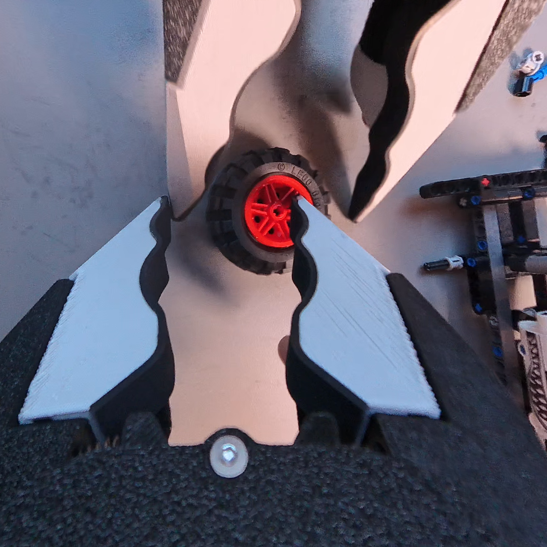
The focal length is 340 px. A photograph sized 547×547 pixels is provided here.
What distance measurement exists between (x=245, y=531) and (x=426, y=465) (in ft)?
0.101

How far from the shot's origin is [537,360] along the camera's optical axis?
0.165 metres

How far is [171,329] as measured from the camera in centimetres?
16.6

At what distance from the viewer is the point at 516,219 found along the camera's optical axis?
202 mm

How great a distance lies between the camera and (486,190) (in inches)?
7.14

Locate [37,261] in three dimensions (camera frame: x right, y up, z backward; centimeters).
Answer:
(-10.7, 0.6, -14.2)

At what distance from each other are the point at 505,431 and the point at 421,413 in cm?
1.3

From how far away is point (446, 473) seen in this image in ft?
0.202

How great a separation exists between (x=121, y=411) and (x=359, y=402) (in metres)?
0.044

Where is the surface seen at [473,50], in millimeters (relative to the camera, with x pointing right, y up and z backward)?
(62, 72, -110)

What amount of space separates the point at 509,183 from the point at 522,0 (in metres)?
0.105

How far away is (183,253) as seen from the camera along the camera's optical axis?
0.161 metres

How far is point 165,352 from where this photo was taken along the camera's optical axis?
0.239 ft

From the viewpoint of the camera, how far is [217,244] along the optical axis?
0.485ft

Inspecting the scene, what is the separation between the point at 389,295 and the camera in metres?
0.093

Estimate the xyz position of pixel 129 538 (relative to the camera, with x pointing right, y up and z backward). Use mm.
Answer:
(-19, -33, -46)
